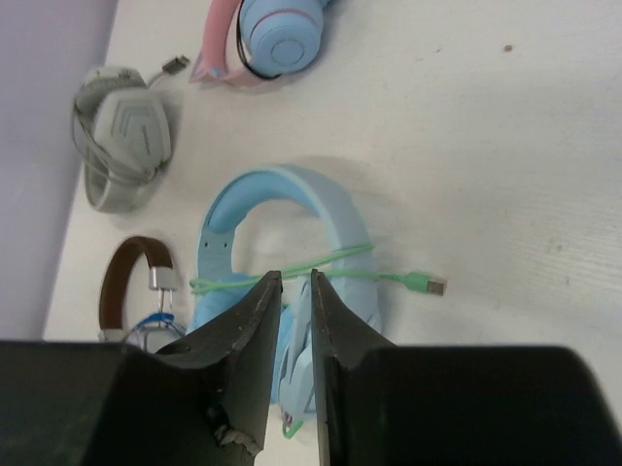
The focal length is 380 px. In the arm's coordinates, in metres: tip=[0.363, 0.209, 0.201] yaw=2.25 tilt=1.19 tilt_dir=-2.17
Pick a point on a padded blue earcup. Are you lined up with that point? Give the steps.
Padded blue earcup: at (282, 29)
Where the gripper would land if lowered straight down: (442, 301)
Offset right in the picture ≈ -0.107 m
Offset up in the picture ≈ 0.247 m
Picture right, in the arm's axes = (cos(yaw), sin(yaw)) = (cos(2.25), sin(2.25)) = (-0.628, 0.778)
Picture up, in the arm's axes = (-sin(yaw), cos(yaw)) = (-0.778, -0.628)
Move = offset right × picture right + offset up × picture up = -0.107 × (-0.628, 0.778) + 0.247 × (-0.778, -0.628) = (-0.125, -0.238) m
Target = tip + move = (0.363, 0.209) + (-0.125, -0.238) = (0.238, -0.029) m
Distance to move = √((-0.125)² + (-0.238)²) = 0.269 m
Lined up (within 0.02 m)? 0.269 ≥ 0.02, so no
